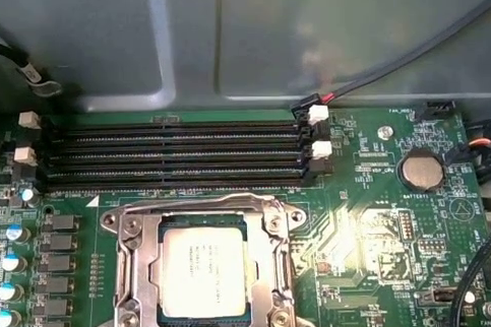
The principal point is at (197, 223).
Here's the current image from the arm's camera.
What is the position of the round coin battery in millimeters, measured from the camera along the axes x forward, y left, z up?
(205, -116, 27)
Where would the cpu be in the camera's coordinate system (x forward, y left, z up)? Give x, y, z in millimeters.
(190, -3, -22)
